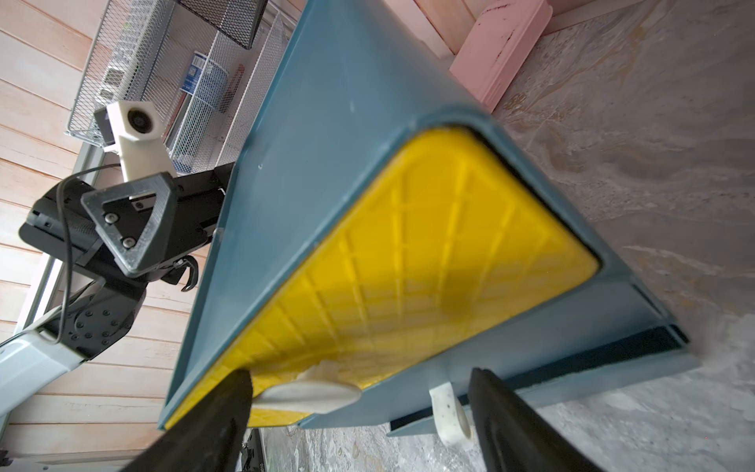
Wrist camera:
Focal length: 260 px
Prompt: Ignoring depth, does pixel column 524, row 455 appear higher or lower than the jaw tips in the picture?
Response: lower

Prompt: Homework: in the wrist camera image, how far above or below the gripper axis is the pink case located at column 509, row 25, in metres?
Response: 0.151 m up

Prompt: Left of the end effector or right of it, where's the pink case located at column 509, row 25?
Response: right

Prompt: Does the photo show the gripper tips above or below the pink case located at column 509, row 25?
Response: below

